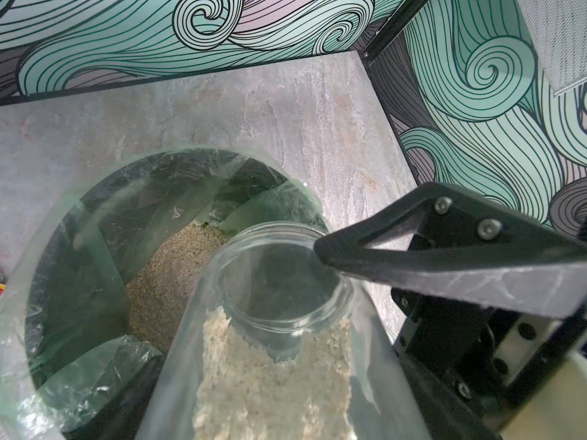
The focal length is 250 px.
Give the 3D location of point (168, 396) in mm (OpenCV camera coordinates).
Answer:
(-35, 47, 66)

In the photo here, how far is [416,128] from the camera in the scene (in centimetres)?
69.4

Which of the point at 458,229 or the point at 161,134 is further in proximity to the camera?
the point at 161,134

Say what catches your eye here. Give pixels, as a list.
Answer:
- wide clear jar (275, 289)

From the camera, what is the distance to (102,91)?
37.3cm

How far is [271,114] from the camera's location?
0.502m

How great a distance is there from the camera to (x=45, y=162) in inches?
12.78

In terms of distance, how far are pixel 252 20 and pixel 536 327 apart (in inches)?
20.48

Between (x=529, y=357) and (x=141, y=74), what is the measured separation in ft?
1.812

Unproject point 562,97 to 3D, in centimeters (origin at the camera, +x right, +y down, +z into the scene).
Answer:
(48.0, -20.5, 47.5)

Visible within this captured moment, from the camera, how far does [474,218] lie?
0.350 feet

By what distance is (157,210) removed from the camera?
0.180 metres

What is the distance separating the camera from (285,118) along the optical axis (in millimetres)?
515

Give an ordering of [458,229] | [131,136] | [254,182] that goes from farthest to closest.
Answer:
[131,136] > [254,182] > [458,229]

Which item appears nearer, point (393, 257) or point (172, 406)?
point (172, 406)

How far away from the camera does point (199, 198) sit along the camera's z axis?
199 mm

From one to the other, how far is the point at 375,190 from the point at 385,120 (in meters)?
0.190

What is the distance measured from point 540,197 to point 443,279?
0.659 m
